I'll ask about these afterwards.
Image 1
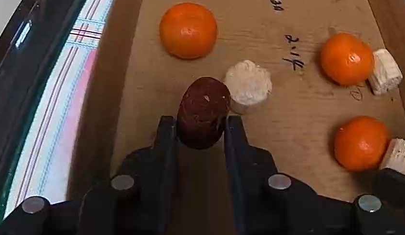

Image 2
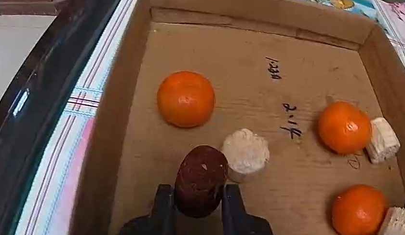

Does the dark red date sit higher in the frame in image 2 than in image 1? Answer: No.
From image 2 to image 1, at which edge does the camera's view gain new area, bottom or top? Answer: Bottom.
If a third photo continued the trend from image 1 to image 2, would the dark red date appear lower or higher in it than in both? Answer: Lower.
